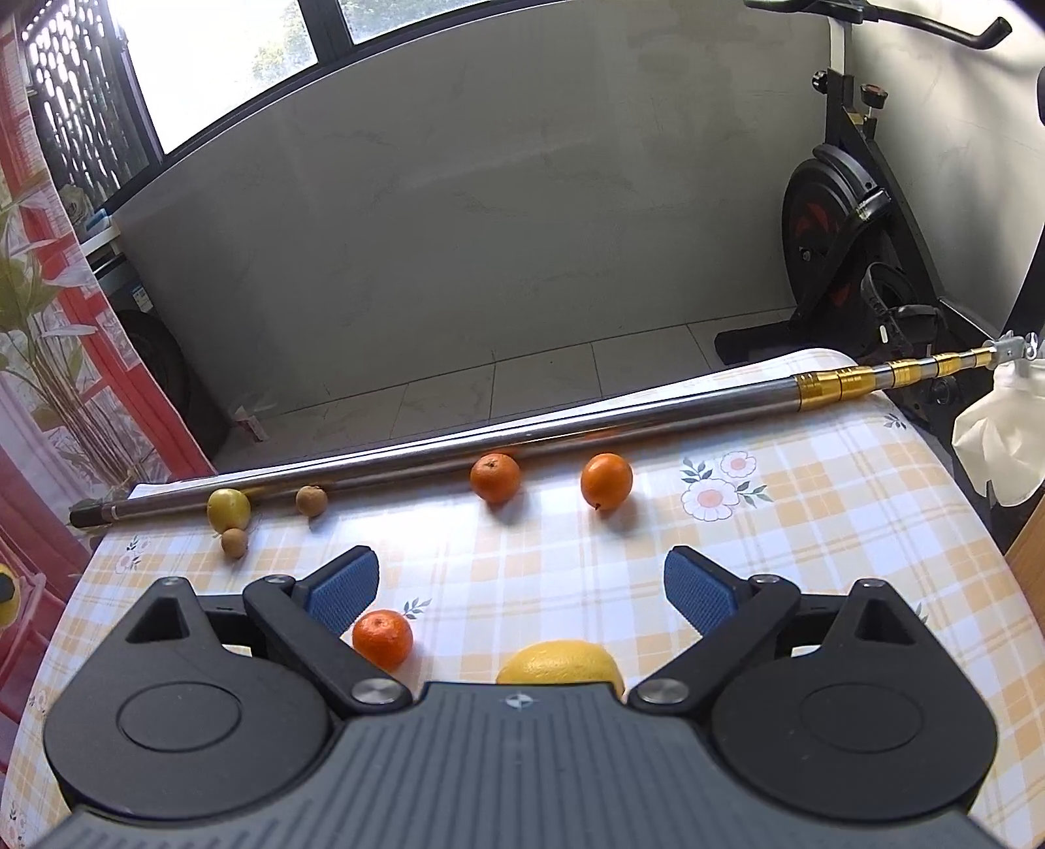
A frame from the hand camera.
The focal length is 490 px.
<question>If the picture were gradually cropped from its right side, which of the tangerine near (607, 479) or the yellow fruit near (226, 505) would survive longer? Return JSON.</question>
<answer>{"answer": "the yellow fruit"}</answer>
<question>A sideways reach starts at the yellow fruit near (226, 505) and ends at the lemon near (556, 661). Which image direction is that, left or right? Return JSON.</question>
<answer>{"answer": "right"}</answer>
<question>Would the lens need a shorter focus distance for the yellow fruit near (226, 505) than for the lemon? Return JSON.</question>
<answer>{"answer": "no"}</answer>
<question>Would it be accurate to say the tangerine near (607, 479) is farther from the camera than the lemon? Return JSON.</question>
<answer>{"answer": "yes"}</answer>
